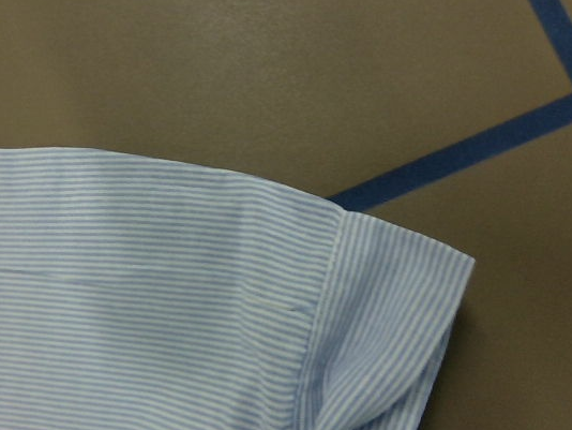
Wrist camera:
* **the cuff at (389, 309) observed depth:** 0.175 metres
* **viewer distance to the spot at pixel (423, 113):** 0.189 metres
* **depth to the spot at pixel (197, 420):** 0.185 metres
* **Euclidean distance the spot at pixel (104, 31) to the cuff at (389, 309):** 0.161 metres
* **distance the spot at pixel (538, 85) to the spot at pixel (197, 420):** 0.177 metres
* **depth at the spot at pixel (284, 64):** 0.196 metres
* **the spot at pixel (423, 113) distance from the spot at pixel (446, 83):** 0.014 metres
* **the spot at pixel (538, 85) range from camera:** 0.185 metres
